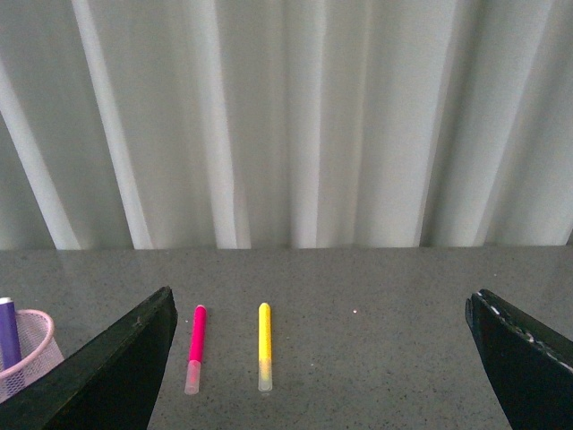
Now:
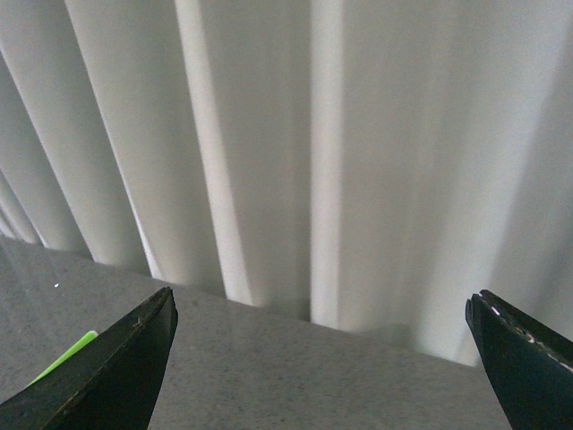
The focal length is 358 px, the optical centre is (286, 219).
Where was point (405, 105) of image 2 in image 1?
[154, 61]
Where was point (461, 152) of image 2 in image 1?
[198, 91]
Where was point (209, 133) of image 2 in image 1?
[2, 90]
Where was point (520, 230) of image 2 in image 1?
[243, 137]
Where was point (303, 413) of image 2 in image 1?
[123, 296]
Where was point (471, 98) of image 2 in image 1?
[193, 54]
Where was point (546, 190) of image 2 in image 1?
[250, 109]
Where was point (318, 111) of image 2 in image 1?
[89, 66]
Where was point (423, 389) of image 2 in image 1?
[214, 265]
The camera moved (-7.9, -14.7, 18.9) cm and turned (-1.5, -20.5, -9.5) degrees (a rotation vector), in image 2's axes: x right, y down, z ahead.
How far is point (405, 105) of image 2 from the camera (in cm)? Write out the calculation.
Same point in image 1: (154, 61)
Lens distortion: small
With the camera's turn undone = (154, 61) rotated by (1.5, 20.5, 9.5) degrees = (313, 49)
Shift in x = 313 - 405 = -92 px
Pixels from centre = 313 - 286 = 27 px
Depth = (focal length × move right - pixels from centre × move ahead) / shift = (358 × (-7.9) - 27 × 18.9) / (-92) = (-2828.2 - 510.3) / (-92) = -3338.5 / (-92) = 36.3 cm
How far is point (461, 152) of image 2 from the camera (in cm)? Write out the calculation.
Same point in image 1: (198, 91)
Lens distortion: small
With the camera's turn undone = (198, 91) rotated by (1.5, 20.5, 9.5) degrees = (350, 80)
Shift in x = 350 - 461 = -111 px
Pixels from centre = 350 - 286 = 64 px
Depth = (focal length × move right - pixels from centre × move ahead) / shift = (358 × (-7.9) - 64 × 18.9) / (-111) = (-2828.2 - 1209.6) / (-111) = -4037.8 / (-111) = 36.4 cm
